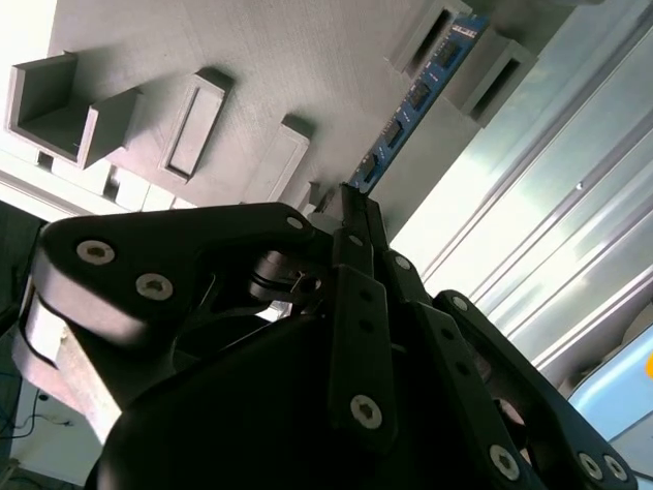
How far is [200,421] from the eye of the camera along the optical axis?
6.0 centimetres

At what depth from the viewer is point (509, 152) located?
8.66 inches

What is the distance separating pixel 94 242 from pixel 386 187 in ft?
0.570

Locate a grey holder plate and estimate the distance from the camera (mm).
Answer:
(254, 60), 196 mm

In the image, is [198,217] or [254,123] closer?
[198,217]

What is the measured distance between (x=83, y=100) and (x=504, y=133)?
222mm

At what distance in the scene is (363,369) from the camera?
2.96 inches

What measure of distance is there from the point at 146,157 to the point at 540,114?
21.2 centimetres

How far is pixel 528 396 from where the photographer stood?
0.102 meters

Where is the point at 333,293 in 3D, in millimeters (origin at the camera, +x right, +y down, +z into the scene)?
(2, 11, 95)

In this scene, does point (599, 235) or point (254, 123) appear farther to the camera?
point (599, 235)

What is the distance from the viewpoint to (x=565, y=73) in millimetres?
198

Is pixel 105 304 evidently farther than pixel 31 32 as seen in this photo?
No

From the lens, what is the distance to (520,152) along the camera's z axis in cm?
22.0

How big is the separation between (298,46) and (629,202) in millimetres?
203

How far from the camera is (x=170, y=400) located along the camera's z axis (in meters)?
0.061

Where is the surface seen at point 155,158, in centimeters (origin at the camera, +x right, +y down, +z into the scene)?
(-9.5, -4.8, 22.5)

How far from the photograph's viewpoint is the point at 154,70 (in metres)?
0.200
